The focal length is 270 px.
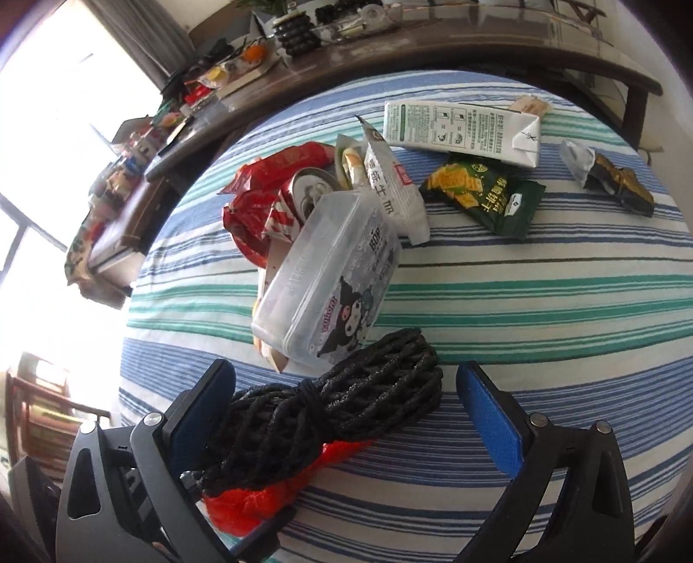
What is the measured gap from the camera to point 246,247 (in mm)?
140

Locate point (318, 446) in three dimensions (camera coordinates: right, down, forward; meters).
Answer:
(-0.010, 0.062, 0.090)

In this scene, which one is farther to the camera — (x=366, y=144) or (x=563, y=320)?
(x=366, y=144)

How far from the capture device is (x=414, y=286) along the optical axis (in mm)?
156

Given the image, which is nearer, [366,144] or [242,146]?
[366,144]

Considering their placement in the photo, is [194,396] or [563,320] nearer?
[194,396]

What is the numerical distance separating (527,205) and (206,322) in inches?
10.19

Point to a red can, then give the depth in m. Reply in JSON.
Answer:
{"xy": [303, 191], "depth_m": 0.146}

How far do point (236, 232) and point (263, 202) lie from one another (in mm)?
25

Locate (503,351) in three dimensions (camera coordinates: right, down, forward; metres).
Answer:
(0.084, 0.035, 0.121)

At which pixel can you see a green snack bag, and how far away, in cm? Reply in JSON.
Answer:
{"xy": [485, 195], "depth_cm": 15.0}

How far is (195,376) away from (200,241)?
154 mm

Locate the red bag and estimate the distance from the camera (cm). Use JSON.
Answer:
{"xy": [243, 503], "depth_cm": 9.5}

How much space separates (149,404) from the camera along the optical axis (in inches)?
7.72

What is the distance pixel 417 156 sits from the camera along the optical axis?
0.207 m

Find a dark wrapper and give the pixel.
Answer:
(615, 178)

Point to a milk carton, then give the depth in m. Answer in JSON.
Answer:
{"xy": [464, 130], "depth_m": 0.148}

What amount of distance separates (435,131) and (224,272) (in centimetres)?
21.1

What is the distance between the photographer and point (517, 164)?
13.6 cm

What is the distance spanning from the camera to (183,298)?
0.238 meters

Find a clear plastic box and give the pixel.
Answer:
[329, 277]

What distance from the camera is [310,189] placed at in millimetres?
150

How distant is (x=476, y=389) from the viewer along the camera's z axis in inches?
3.57
